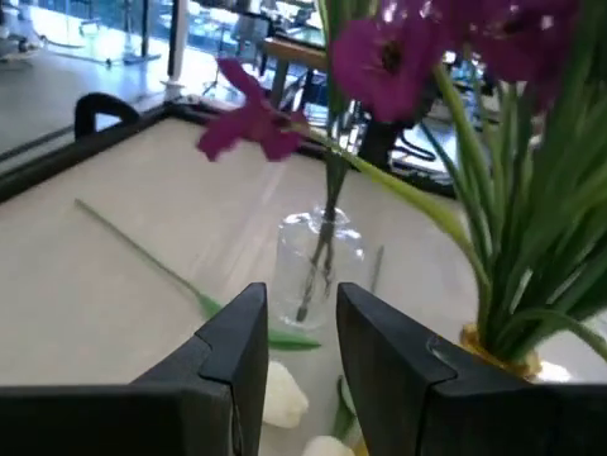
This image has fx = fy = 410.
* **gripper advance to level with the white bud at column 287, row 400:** 0.131 metres
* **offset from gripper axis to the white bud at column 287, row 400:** right 0.005 metres; down 0.152 metres
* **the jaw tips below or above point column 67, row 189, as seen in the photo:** below
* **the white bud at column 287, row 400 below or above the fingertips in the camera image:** below
